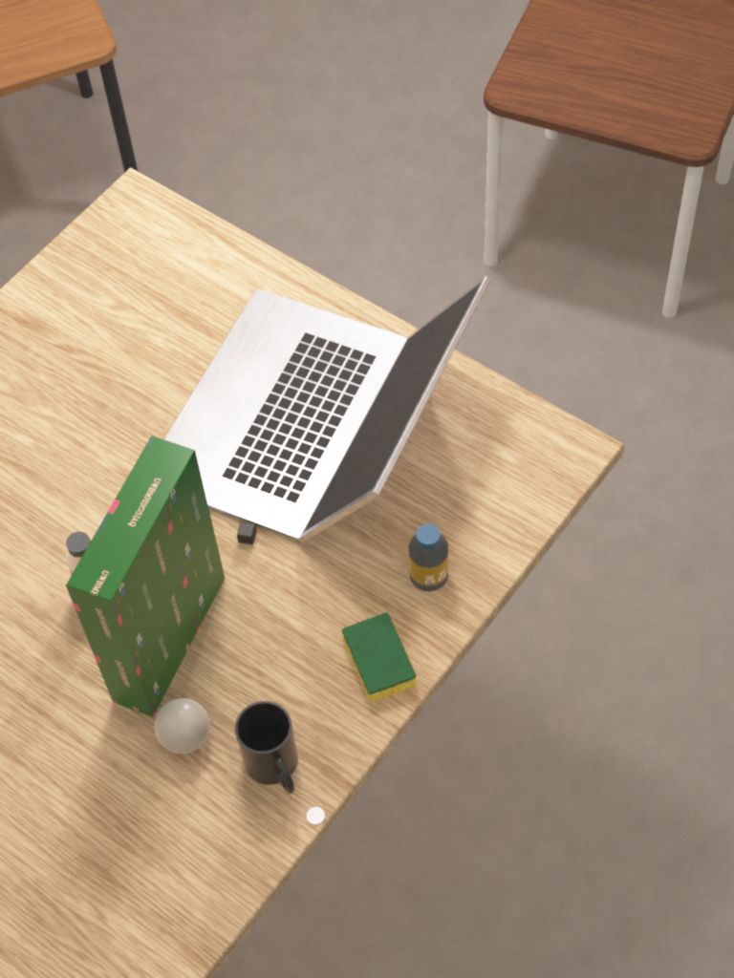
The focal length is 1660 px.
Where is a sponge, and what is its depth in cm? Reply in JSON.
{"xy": [378, 657], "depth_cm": 205.8}
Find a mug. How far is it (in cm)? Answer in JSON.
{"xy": [268, 735], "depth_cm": 203.6}
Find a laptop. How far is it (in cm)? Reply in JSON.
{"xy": [311, 410], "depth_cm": 228.2}
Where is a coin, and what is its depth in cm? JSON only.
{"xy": [315, 816], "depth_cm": 198.0}
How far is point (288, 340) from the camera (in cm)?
234.9
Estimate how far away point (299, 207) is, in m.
3.52
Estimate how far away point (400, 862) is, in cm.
274.3
